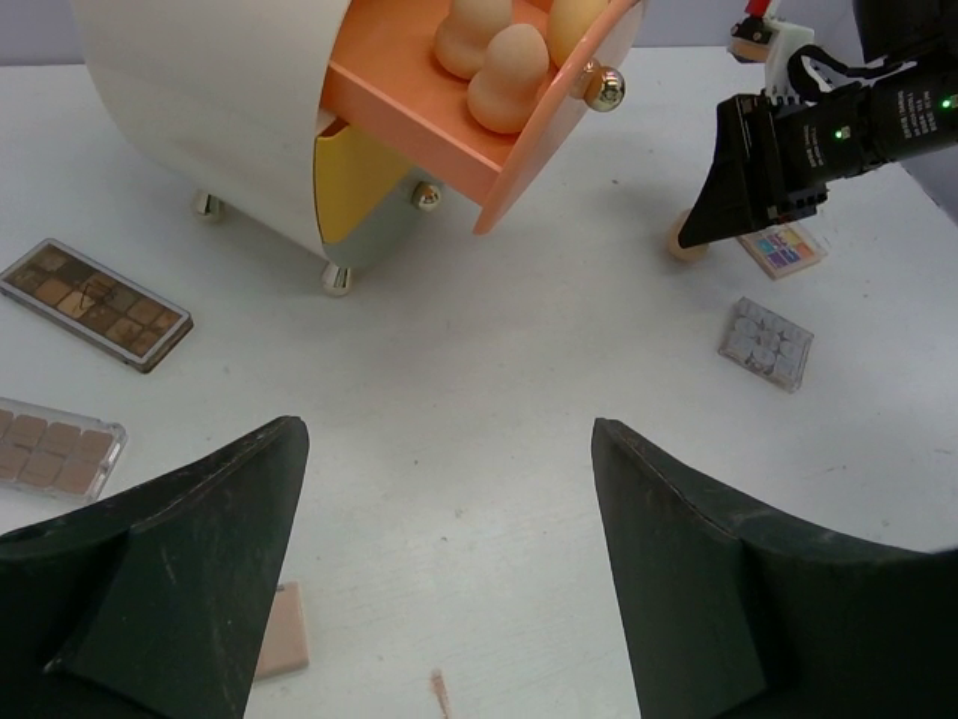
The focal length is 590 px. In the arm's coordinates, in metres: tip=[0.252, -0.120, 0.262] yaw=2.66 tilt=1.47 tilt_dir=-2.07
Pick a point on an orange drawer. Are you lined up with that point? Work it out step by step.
Orange drawer: pixel (451, 141)
Going straight down, the gripper lands at: (381, 613)
Gap right in the picture ~ 0.004 m
Gap up in the picture ~ 0.172 m
Picture right, in the arm's axes = (cos(yaw), sin(yaw)) = (cos(2.66), sin(2.66)) = (-0.886, 0.463)
Picture up, in the arm's axes = (-sin(yaw), cos(yaw)) = (-0.463, -0.886)
Move = gap right * picture right + gap up * picture up = 0.004 * (-0.886, 0.463) + 0.172 * (-0.463, -0.886) = (-0.083, -0.151) m
New position = tip + move = (0.252, -0.120) + (-0.083, -0.151) = (0.169, -0.271) m
Distance to move = sqrt((-0.083)**2 + (-0.151)**2) = 0.172 m
Lined up (within 0.02 m)? 0.172 >= 0.02, so no
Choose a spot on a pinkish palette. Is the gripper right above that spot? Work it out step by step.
Pinkish palette: pixel (54, 451)
Going straight down, the gripper lands at: (381, 613)
Gap right in the picture ~ -0.208 m
Gap up in the picture ~ 0.082 m
Picture right, in the arm's axes = (cos(yaw), sin(yaw)) = (cos(2.66), sin(2.66)) = (-0.886, 0.463)
Picture up, in the arm's axes = (-sin(yaw), cos(yaw)) = (-0.463, -0.886)
Move = gap right * picture right + gap up * picture up = -0.208 * (-0.886, 0.463) + 0.082 * (-0.463, -0.886) = (0.146, -0.169) m
New position = tip + move = (0.252, -0.120) + (0.146, -0.169) = (0.398, -0.289) m
Distance to move = sqrt(0.146**2 + (-0.169)**2) = 0.223 m
Lined up (within 0.02 m)? 0.223 >= 0.02, so no
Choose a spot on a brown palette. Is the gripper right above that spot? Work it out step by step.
Brown palette: pixel (95, 304)
Going straight down, the gripper lands at: (381, 613)
Gap right in the picture ~ -0.220 m
Gap up in the picture ~ 0.193 m
Picture right, in the arm's axes = (cos(yaw), sin(yaw)) = (cos(2.66), sin(2.66)) = (-0.886, 0.463)
Picture up, in the arm's axes = (-sin(yaw), cos(yaw)) = (-0.463, -0.886)
Move = gap right * picture right + gap up * picture up = -0.220 * (-0.886, 0.463) + 0.193 * (-0.463, -0.886) = (0.106, -0.273) m
New position = tip + move = (0.252, -0.120) + (0.106, -0.273) = (0.358, -0.393) m
Distance to move = sqrt(0.106**2 + (-0.273)**2) = 0.293 m
Lined up (within 0.02 m)? 0.293 >= 0.02, so no
